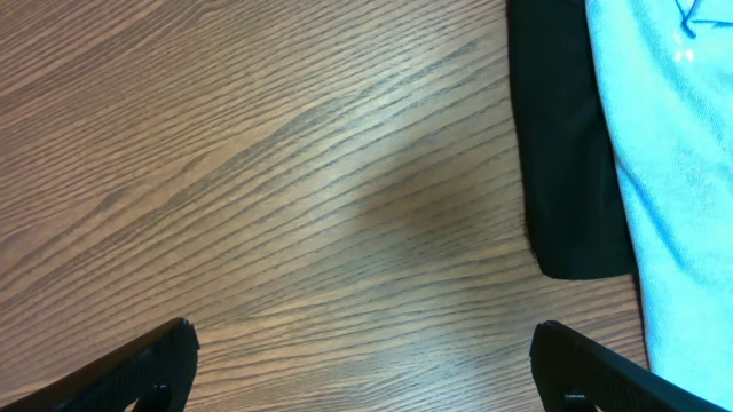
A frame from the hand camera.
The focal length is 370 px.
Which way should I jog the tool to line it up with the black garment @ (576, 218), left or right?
right
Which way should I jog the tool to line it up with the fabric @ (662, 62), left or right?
right
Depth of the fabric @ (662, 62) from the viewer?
199 millimeters
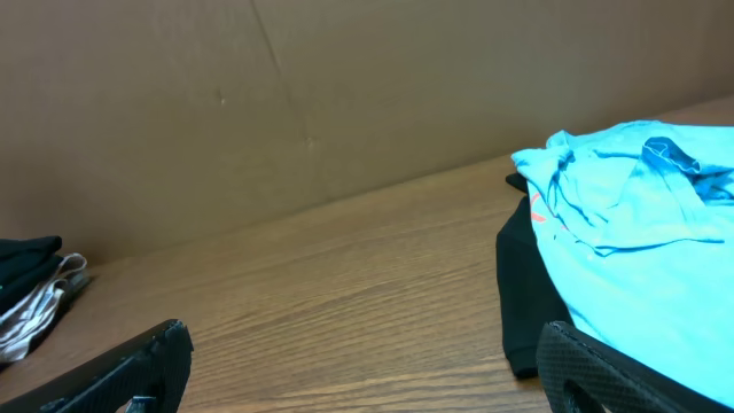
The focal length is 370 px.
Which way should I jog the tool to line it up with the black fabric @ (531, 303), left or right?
right
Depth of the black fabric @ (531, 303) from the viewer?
313 millimeters
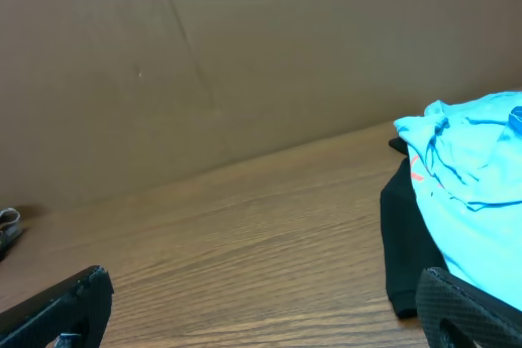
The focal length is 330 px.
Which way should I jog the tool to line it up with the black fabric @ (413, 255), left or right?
right
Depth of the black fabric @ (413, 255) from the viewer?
310 millimeters
